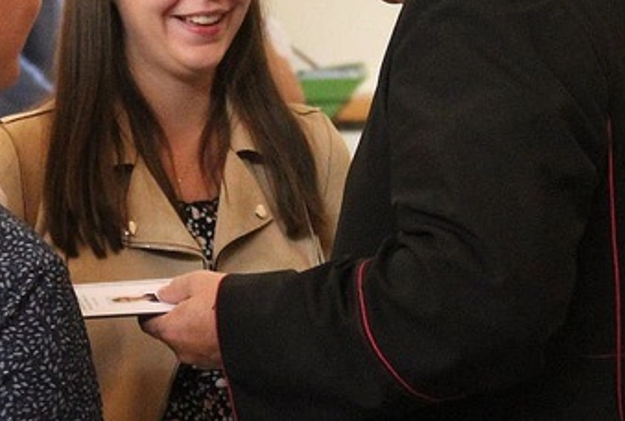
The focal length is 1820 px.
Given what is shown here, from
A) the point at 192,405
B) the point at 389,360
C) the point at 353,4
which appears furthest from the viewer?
the point at 353,4

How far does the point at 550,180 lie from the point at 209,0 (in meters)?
0.98

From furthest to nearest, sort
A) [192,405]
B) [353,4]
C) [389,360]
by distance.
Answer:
1. [353,4]
2. [192,405]
3. [389,360]

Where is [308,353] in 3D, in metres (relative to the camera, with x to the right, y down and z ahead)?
(0.00, 0.15, 1.98)

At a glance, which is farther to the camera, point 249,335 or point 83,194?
point 83,194

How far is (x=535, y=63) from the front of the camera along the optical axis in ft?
6.10

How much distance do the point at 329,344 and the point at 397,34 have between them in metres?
0.34

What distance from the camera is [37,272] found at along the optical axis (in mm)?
1603

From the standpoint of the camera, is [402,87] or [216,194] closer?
[402,87]

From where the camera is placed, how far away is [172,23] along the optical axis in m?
2.71

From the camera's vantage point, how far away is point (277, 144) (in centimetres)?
277

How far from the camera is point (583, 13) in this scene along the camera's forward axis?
193cm

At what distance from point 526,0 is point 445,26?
0.29ft

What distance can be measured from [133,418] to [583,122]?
3.13ft

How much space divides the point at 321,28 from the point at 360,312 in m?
6.17

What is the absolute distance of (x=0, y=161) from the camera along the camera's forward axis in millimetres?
2685

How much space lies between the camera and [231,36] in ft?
9.03

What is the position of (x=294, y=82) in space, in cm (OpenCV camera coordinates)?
(-5, -33, 466)

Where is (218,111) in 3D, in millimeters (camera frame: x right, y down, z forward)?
(-146, -153, 2826)

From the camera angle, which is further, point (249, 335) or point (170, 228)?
point (170, 228)

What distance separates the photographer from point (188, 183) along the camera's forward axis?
8.98ft

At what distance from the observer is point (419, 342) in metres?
1.86

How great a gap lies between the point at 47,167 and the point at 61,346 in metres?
1.10
